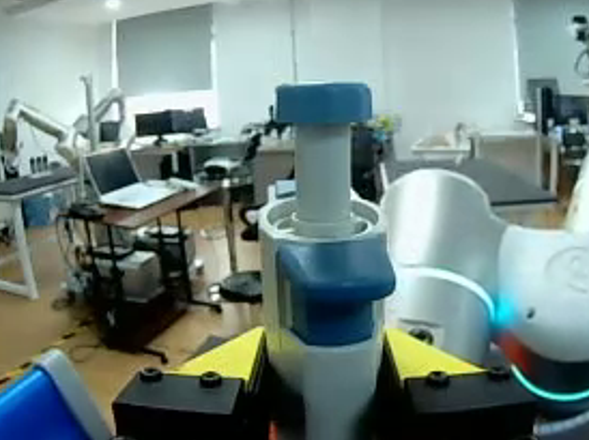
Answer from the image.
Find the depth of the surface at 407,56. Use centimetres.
Around 487.3 centimetres.

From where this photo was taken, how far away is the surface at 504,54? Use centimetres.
Around 464.0 centimetres.

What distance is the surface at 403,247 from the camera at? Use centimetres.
The surface at 403,247 sits about 31.2 centimetres away.

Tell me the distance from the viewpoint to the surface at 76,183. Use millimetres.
Somewhere near 2957 millimetres.

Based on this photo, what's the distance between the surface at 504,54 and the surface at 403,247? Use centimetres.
Looks like 528.2 centimetres.

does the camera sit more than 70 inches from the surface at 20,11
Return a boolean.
True

